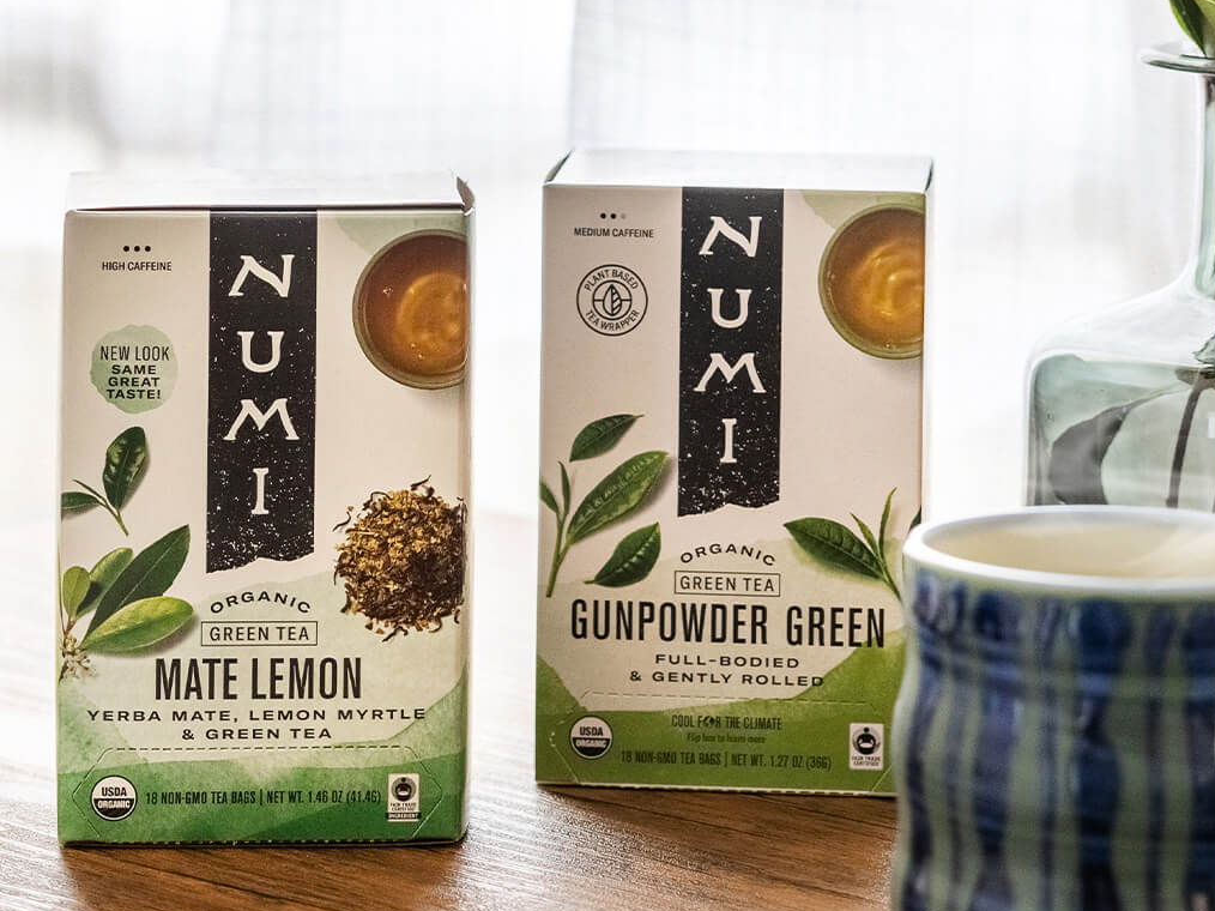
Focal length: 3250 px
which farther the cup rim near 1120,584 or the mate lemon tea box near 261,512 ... the mate lemon tea box
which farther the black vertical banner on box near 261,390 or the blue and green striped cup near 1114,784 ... the black vertical banner on box
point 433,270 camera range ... 69 cm
